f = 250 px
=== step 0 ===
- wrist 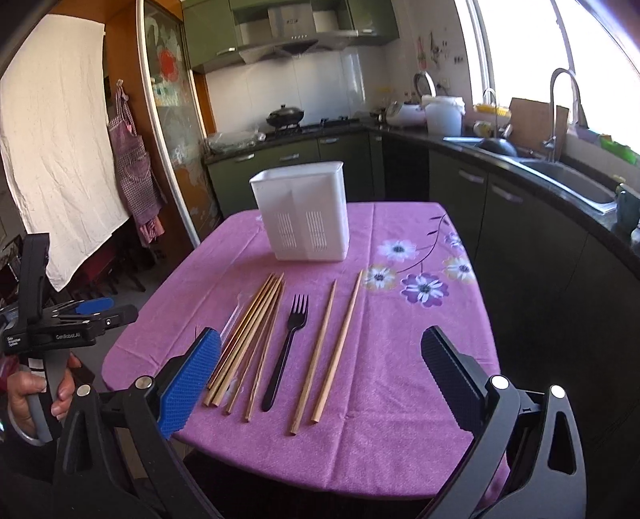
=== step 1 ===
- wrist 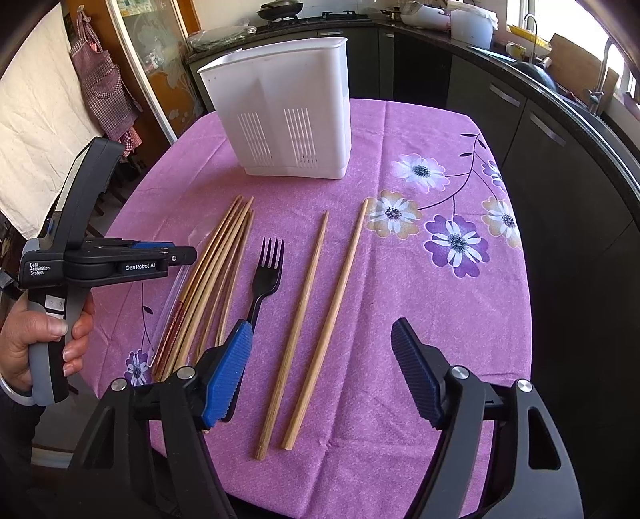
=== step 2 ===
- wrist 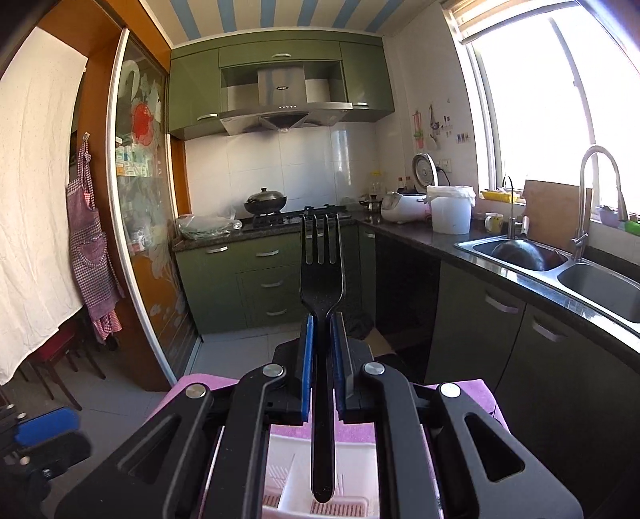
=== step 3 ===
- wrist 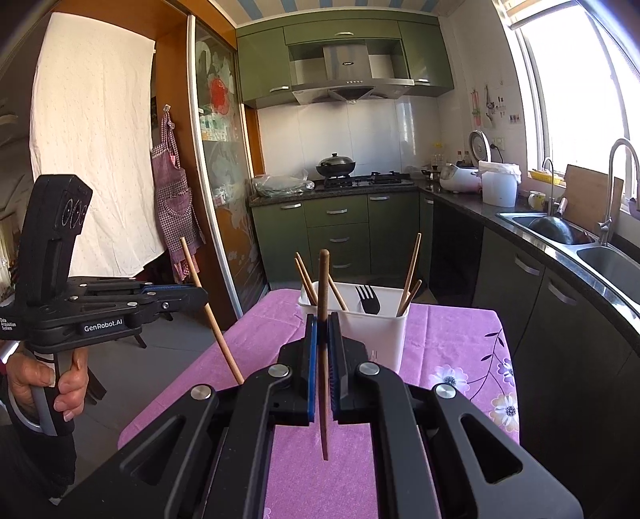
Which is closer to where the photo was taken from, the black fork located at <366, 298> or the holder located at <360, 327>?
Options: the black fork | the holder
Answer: the holder
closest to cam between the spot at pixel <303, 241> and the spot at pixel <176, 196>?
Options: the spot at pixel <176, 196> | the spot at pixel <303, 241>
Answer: the spot at pixel <176, 196>
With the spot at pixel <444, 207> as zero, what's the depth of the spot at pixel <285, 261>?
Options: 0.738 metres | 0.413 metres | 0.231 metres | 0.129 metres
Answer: 0.738 metres
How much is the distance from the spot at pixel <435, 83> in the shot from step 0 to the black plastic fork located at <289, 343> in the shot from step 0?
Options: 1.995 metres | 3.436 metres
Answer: 1.995 metres
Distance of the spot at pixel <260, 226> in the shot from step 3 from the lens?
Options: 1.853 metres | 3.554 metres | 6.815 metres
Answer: 1.853 metres
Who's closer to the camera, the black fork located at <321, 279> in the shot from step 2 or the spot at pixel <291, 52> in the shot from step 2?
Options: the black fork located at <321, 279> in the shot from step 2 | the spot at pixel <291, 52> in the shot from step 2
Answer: the black fork located at <321, 279> in the shot from step 2
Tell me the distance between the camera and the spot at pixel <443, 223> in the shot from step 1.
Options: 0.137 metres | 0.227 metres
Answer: 0.227 metres
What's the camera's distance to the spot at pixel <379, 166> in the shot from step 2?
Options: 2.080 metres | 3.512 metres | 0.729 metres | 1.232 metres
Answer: 2.080 metres
